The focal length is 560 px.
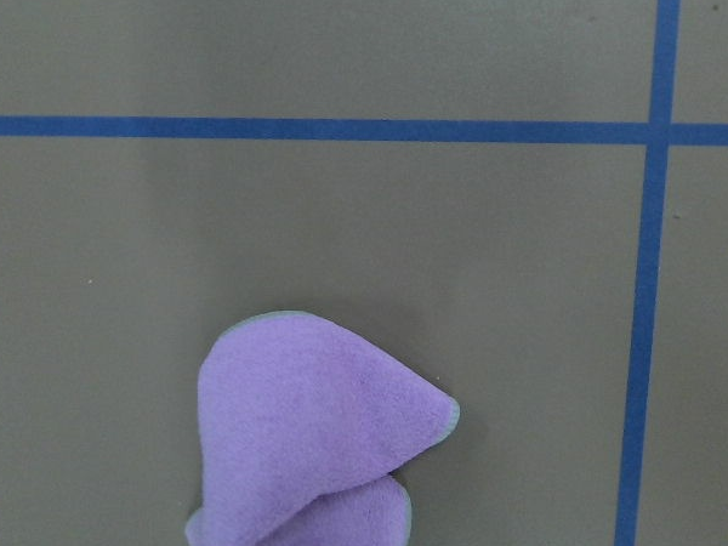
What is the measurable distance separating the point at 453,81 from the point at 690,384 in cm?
18.4

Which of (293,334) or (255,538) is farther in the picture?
(293,334)

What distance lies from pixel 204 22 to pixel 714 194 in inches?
9.99

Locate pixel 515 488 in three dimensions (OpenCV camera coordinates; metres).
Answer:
(0.076, 0.108, 0.279)

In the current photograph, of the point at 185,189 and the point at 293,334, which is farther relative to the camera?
the point at 185,189

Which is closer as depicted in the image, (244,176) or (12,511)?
(244,176)

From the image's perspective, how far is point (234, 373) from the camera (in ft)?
0.802

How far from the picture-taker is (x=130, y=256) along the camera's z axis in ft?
0.939

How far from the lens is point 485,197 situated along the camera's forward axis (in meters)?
0.267

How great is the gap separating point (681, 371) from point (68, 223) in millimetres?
312

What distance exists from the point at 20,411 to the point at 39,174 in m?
0.126

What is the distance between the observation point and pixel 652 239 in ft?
0.858

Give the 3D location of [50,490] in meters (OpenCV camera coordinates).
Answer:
(-0.169, 0.117, 0.303)

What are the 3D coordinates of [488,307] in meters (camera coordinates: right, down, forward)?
(0.061, 0.017, 0.272)

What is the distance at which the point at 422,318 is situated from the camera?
0.905 feet

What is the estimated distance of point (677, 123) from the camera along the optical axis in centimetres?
25.6

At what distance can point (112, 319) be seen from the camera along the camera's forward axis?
29.0 centimetres

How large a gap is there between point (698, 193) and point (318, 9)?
0.648 feet

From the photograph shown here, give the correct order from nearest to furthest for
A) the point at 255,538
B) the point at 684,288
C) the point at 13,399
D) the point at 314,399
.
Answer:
the point at 255,538
the point at 314,399
the point at 684,288
the point at 13,399

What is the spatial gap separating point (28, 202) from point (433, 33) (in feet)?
0.718

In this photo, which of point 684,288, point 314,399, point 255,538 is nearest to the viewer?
point 255,538

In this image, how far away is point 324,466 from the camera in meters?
0.227

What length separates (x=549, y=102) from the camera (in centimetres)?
26.0
